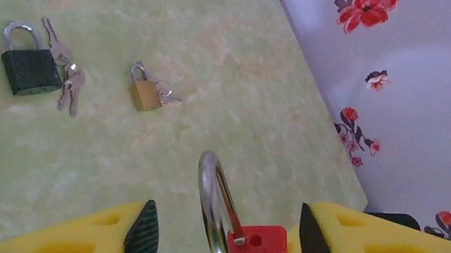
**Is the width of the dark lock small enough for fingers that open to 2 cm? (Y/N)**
N

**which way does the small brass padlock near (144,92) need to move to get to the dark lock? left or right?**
left

